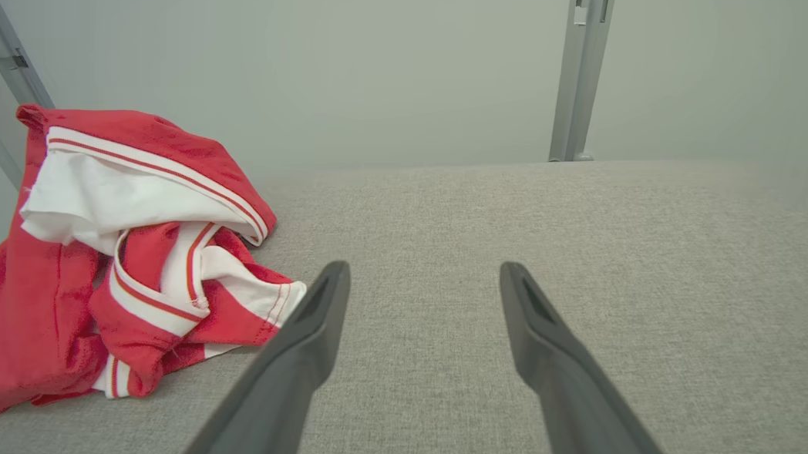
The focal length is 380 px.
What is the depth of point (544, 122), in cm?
66.5
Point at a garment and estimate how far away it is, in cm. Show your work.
Position in the image: (113, 259)
Opposite edges: (122, 397), (139, 112)
Span in the image = sqrt((139 - 122)**2 + (397 - 112)**2) = 286 px
Actual span ~ 17.6 cm
Depth = focal length * actual span / span in the image = 380 * 17.6 / 286 = 23.4 cm
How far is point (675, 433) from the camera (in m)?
0.168
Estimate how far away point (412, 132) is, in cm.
66.6
